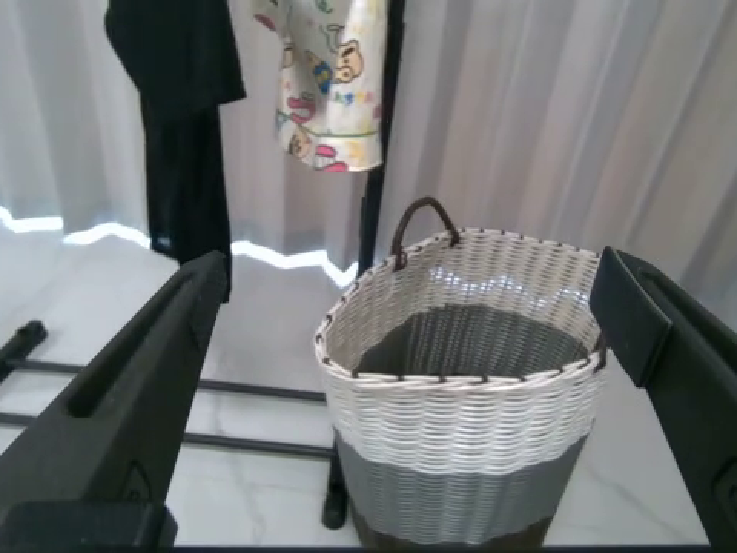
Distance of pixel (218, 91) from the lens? 53.5 cm
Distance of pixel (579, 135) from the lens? 126.2 cm
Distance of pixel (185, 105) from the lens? 55.4 cm
